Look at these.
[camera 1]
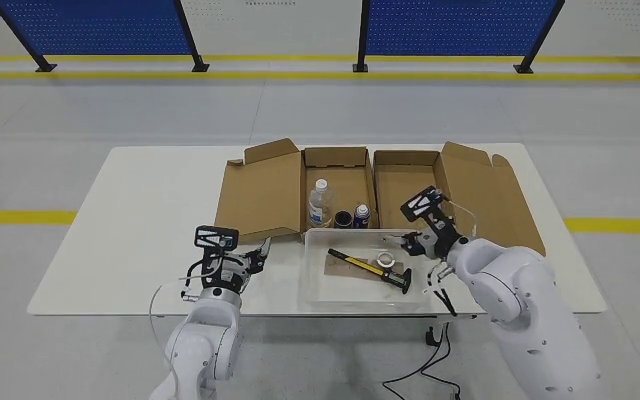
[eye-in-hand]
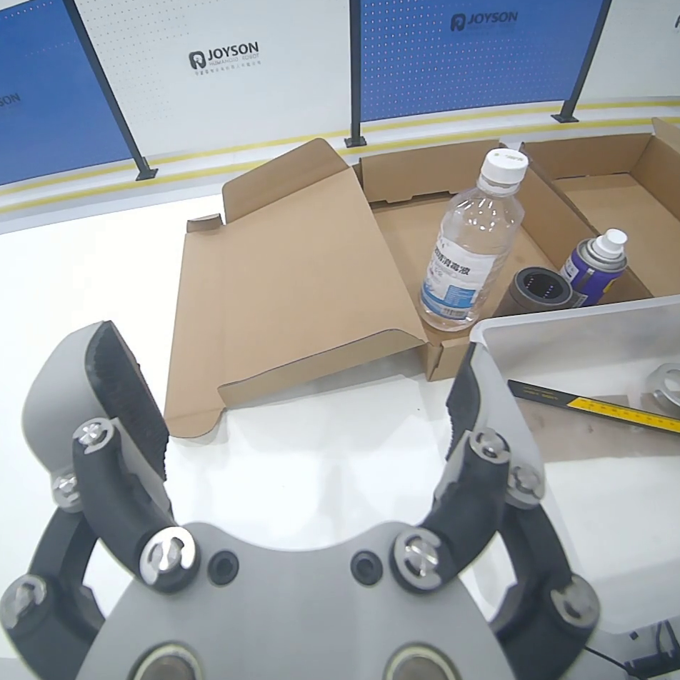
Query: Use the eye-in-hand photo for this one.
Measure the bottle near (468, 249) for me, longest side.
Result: 18.2 cm
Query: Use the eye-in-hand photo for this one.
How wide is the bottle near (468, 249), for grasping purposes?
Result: 6.3 cm
